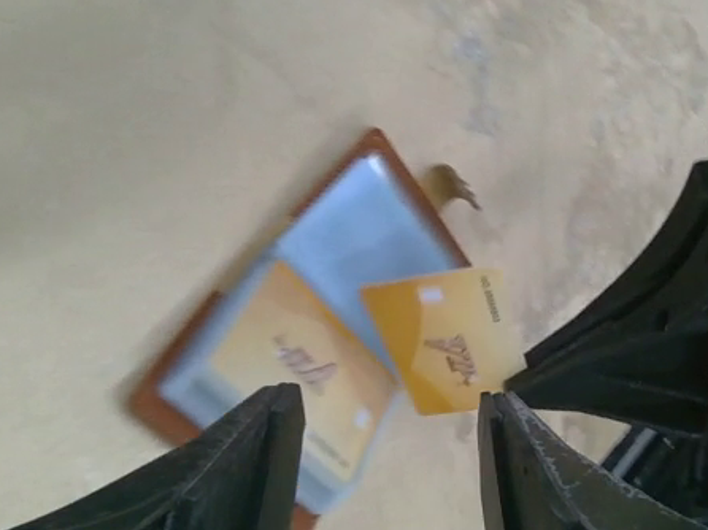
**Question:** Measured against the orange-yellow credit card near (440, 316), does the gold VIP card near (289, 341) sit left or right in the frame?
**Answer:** left

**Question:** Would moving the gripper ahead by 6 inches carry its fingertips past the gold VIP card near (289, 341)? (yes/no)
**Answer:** yes

